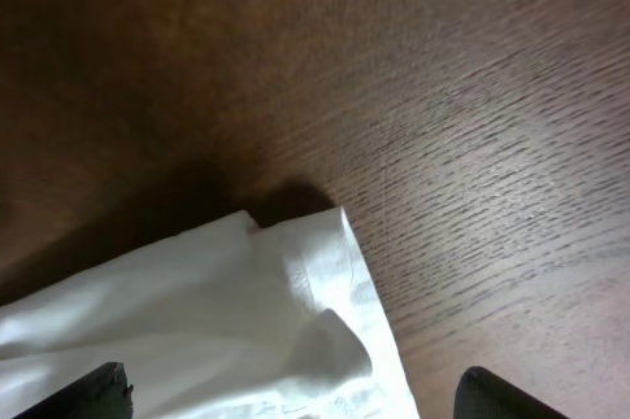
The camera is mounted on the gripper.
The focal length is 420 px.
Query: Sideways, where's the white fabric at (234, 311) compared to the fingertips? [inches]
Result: I'd say 0.8 in left.
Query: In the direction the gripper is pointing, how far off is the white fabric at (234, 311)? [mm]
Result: Close to 45 mm.
